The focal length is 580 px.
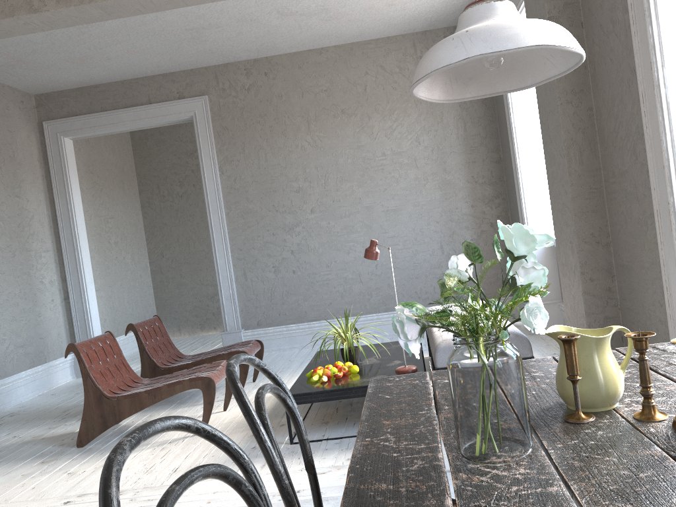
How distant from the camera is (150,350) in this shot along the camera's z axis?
4839 millimetres

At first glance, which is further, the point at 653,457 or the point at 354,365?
the point at 354,365

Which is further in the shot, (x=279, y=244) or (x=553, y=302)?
(x=279, y=244)

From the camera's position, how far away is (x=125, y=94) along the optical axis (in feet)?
21.8

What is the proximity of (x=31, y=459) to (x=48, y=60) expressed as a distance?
3875 millimetres

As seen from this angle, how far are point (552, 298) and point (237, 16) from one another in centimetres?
392

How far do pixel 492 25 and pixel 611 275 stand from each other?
8.51ft

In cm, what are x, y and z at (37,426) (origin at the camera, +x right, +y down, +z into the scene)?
(-262, 140, 471)

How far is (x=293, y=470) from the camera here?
9.97ft

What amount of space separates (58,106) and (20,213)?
1.37m

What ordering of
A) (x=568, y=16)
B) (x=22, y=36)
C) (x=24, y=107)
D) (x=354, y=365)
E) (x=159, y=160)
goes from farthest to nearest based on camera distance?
(x=159, y=160) > (x=24, y=107) > (x=22, y=36) > (x=354, y=365) > (x=568, y=16)

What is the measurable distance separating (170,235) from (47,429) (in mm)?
4823

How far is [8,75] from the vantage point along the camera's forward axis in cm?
601

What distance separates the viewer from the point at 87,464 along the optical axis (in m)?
3.59

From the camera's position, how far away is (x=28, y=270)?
6.22m

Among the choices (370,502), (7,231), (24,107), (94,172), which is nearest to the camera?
(370,502)

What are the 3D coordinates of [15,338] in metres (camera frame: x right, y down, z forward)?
(-3.49, 0.85, 5.87)

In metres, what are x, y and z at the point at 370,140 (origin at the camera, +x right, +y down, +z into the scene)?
(0.07, -1.25, 6.48)

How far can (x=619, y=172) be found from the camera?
311 centimetres

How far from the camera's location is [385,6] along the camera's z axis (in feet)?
18.2

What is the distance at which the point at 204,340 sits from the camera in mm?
8375

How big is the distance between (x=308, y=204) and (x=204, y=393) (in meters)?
3.07

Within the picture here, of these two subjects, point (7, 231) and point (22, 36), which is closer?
point (22, 36)
